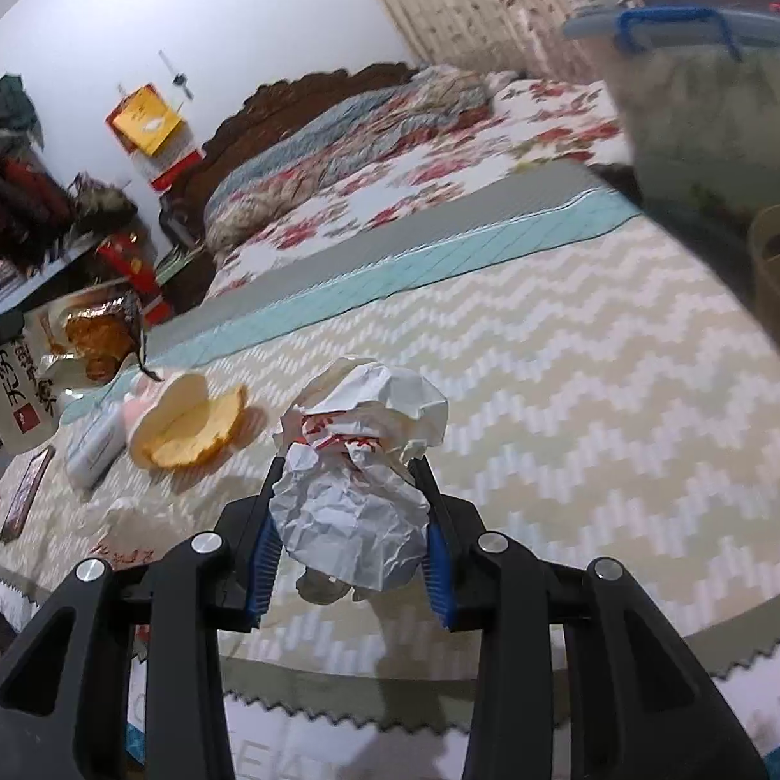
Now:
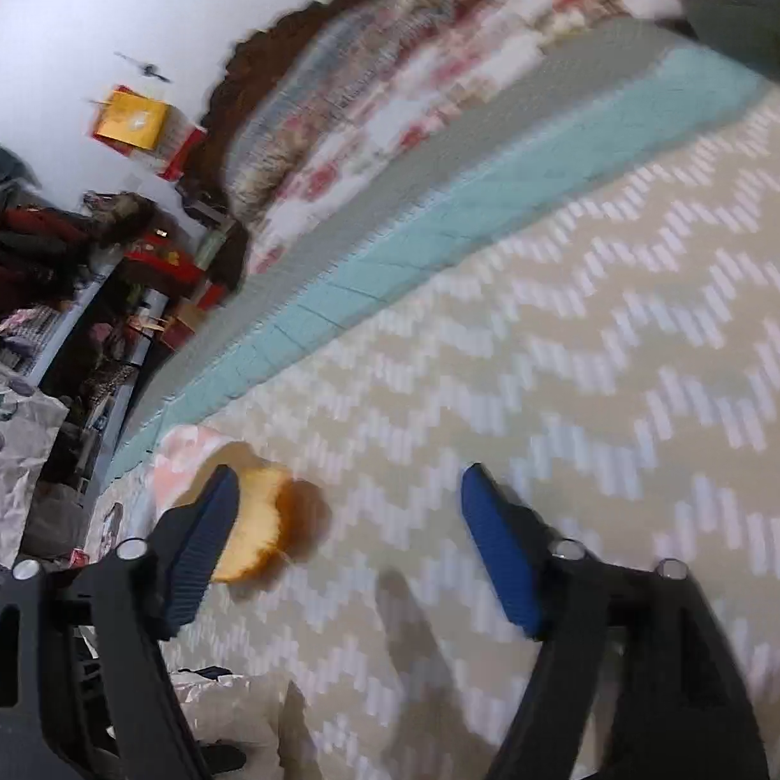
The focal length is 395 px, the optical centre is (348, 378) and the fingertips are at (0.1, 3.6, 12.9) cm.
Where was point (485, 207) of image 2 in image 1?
[416, 268]
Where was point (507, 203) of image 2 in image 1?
[432, 268]
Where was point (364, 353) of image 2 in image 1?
[313, 339]
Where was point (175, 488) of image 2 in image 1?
[142, 413]
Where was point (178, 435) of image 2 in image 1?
[144, 380]
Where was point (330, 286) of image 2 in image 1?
[294, 302]
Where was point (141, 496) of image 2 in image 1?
[101, 419]
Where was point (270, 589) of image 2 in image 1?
[214, 472]
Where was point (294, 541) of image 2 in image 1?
[240, 440]
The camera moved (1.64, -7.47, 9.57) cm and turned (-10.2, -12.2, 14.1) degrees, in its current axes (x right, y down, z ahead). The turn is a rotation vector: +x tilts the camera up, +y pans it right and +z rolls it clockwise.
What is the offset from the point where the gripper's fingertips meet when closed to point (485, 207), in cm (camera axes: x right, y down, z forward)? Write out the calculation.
Match in image 1: (416, 268)
Lens distortion: too large to triangulate
Estimated depth ≈ 20.0 cm
Right of the camera ≈ 7.8 cm
Down from the camera ≈ -9.7 cm
Offset = (right, down, depth) − fingertips = (7.8, -9.7, 20.0) − (0.1, 3.6, 12.9) = (7.7, -13.3, 7.1) cm
Between the fingers? no
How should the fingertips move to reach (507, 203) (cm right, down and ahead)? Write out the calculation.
Match in image 1: (432, 268)
Lens distortion: too large to triangulate
Estimated depth ≈ 18.7 cm
Right of the camera ≈ 8.7 cm
Down from the camera ≈ -9.5 cm
Offset = (right, down, depth) − fingertips = (8.7, -9.5, 18.7) − (0.1, 3.6, 12.9) = (8.6, -13.1, 5.8) cm
Between the fingers? no
